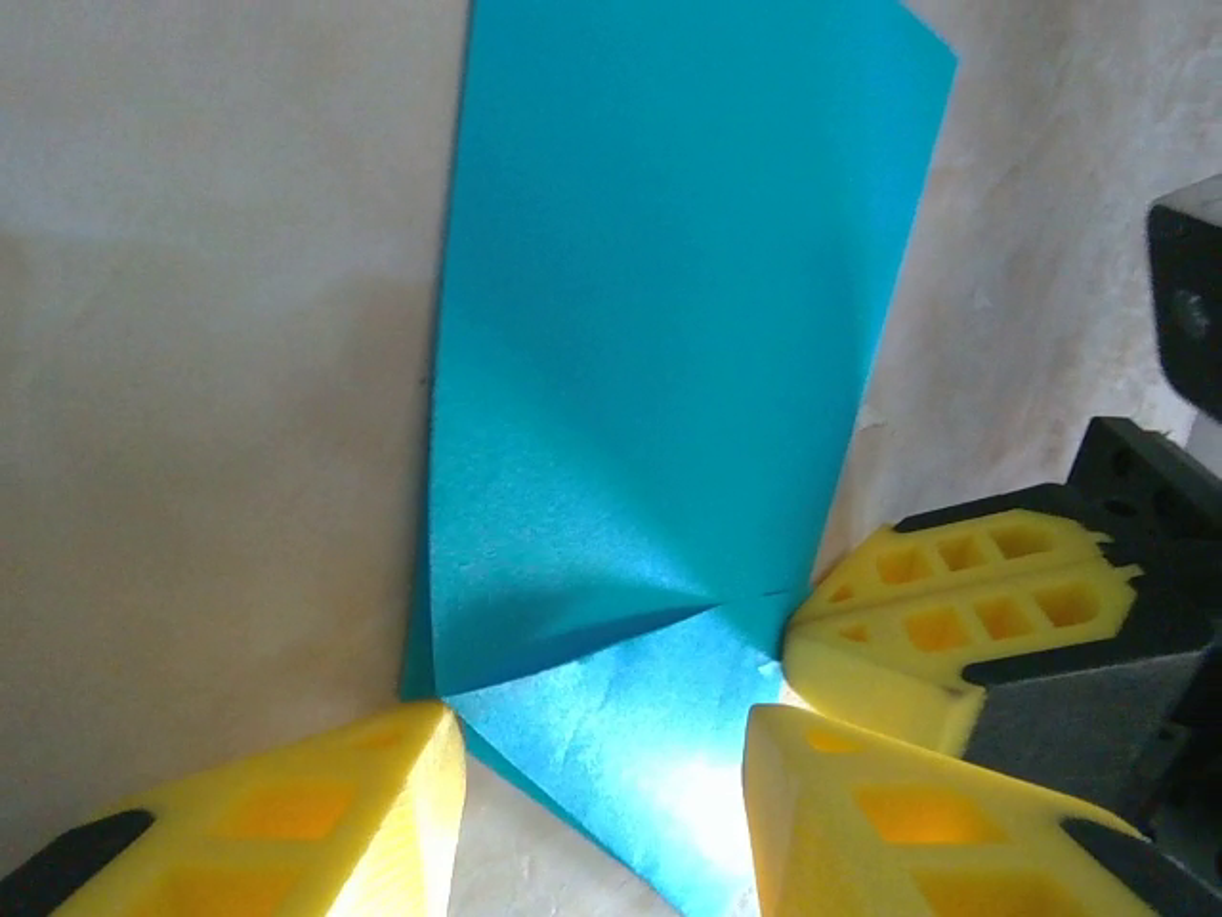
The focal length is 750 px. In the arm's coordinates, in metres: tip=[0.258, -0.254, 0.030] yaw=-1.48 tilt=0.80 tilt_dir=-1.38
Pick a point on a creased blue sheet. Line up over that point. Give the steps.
Creased blue sheet: at (690, 176)
Going straight down, the gripper lands at: (516, 677)
Error right in the image: about 0.031 m
Error up in the image: about 0.064 m
Image right, in the arm's axes = (cos(yaw), sin(yaw)) = (cos(-1.48), sin(-1.48)) = (0.091, -0.996)
Image up, in the arm's axes = (-sin(yaw), cos(yaw)) = (0.996, 0.091)
Move = error right * image right + error up * image up = 0.031 * (0.091, -0.996) + 0.064 * (0.996, 0.091) = (0.067, -0.025) m
New position = tip + move = (0.258, -0.254) + (0.067, -0.025) = (0.325, -0.279) m
Distance to move = sqrt(0.067^2 + (-0.025)^2) = 0.072 m
Already lined up (within 0.02 m)? 0.072 >= 0.02, so no
